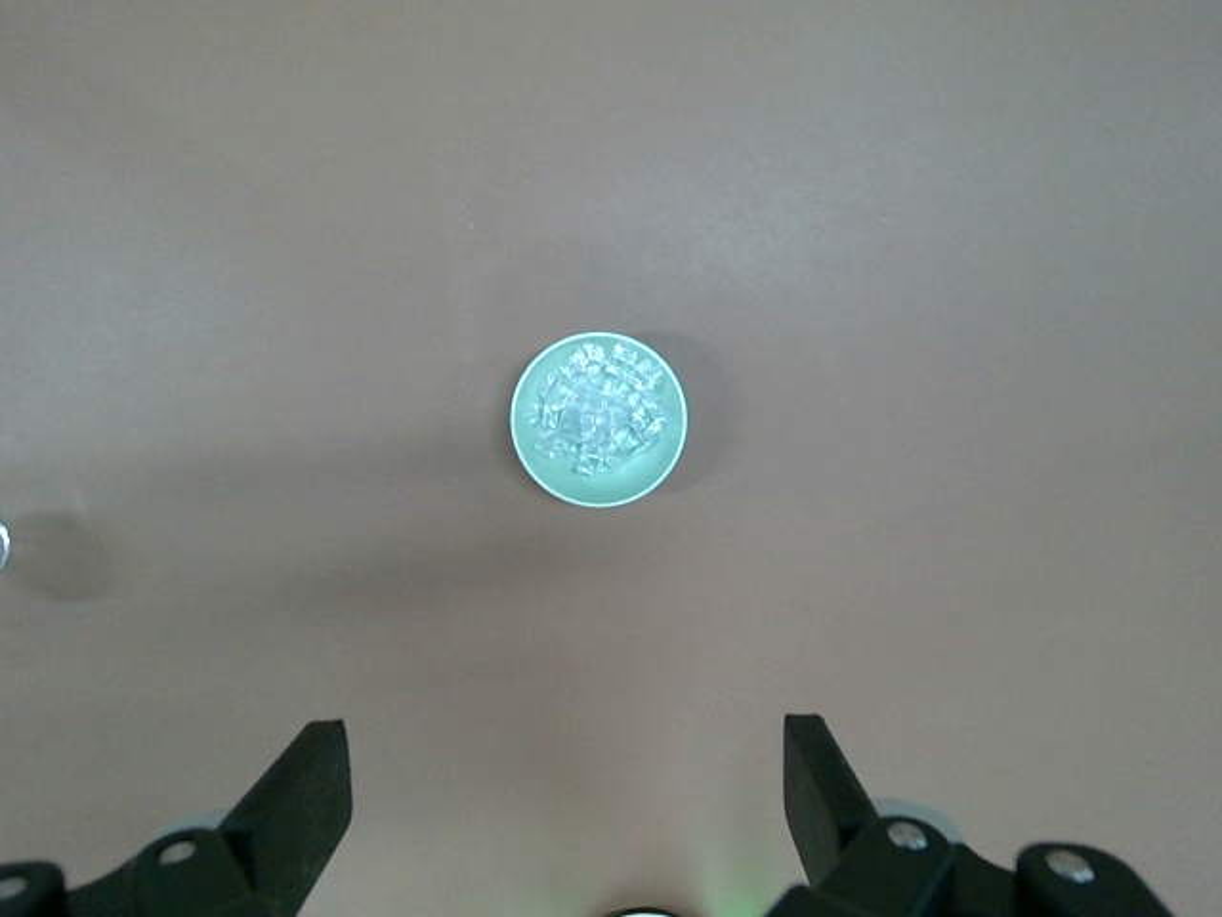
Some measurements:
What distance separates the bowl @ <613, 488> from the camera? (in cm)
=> Approx. 59.1 cm
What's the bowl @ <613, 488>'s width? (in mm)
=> Approx. 136 mm
